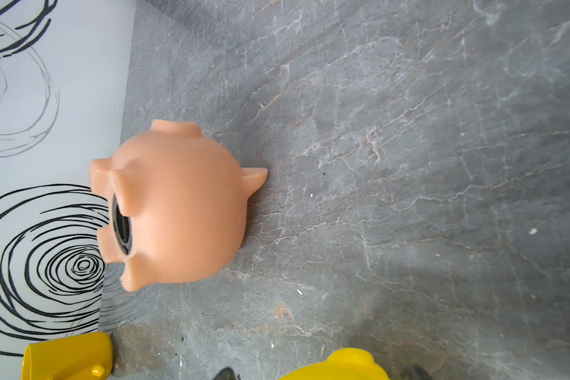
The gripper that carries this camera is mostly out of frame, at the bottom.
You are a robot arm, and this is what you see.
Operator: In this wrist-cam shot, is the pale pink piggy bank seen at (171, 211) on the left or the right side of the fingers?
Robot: left
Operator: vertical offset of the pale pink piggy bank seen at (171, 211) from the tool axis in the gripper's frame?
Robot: 0.9 inches up.
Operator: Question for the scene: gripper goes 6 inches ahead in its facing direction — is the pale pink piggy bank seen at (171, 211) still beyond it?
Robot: No.
